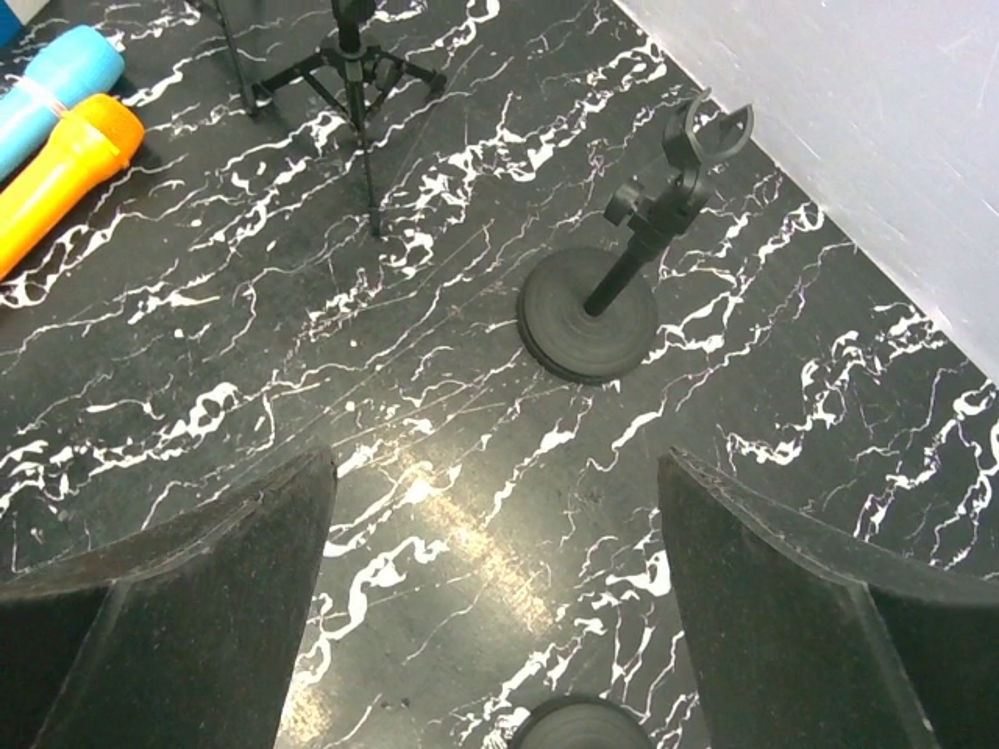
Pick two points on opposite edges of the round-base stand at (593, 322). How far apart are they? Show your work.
Real size ≈ 11.2 cm
Edges: (537, 266), (636, 365)
Apparent size = √((636 - 537)² + (365 - 266)²) = 140 px
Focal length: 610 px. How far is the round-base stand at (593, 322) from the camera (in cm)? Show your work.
Depth = focal length × real size / apparent size = 610 × 11.2 / 140 = 48.8 cm
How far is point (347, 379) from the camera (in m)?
0.459
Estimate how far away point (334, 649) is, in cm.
41.0
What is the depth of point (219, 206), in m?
0.478
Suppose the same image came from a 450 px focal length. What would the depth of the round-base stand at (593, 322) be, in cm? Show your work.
Depth = focal length × real size / apparent size = 450 × 11.2 / 140 = 36.0 cm
